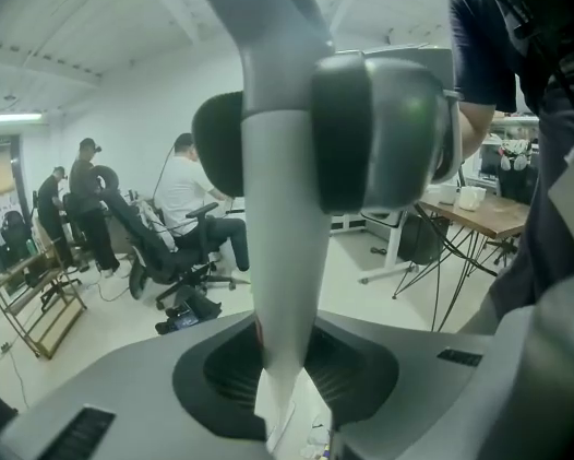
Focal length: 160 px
Operator: how far point x=158, y=134 from point x=178, y=216
[A] 53 centimetres [B] 75 centimetres [C] 152 centimetres [D] 107 centimetres
Robot: C
Operator: how far point x=174, y=203 from point x=430, y=237
[A] 1951 centimetres [B] 212 centimetres [C] 444 centimetres [D] 931 centimetres
Robot: B
Operator: how far point x=428, y=260 from point x=212, y=309
[A] 45 centimetres [B] 182 centimetres [C] 364 centimetres [D] 91 centimetres
Robot: B
Operator: is the camera less than 160 centimetres away from point x=212, y=309
[A] Yes [B] No
Robot: A
